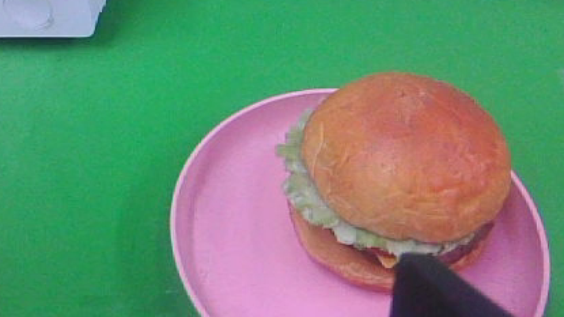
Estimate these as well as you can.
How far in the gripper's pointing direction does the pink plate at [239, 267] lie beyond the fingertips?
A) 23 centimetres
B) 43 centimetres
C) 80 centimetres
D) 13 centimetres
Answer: A
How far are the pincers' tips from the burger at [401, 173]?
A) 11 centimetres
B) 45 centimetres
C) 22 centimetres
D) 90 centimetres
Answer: C
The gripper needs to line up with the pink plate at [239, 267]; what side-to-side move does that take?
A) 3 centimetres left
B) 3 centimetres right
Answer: B
